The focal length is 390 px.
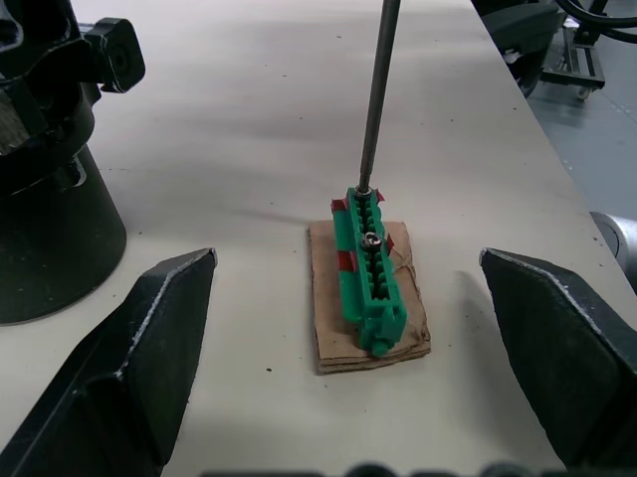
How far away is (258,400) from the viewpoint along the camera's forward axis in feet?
0.29

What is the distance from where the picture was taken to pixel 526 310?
0.264 feet

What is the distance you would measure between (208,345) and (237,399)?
1.6 cm

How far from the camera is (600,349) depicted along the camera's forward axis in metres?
0.06

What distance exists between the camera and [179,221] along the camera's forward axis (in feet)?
0.42

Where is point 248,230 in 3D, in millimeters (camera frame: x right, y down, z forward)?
(-22, -2, 125)

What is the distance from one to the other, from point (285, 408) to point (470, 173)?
4.25 inches

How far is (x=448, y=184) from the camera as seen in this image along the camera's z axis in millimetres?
142

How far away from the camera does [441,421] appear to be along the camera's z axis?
8.4 centimetres

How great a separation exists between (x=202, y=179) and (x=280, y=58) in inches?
4.66

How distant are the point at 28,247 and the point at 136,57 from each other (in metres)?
0.05

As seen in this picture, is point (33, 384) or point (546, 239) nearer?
point (33, 384)

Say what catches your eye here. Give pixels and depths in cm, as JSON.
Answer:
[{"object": "green block", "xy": [367, 264], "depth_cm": 9.5}]

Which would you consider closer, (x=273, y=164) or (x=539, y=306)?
(x=539, y=306)

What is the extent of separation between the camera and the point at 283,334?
0.10m

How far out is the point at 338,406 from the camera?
87 millimetres

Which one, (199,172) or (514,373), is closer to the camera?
(514,373)

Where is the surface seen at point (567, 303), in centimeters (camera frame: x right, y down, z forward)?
(4.4, 1.2, 6.8)
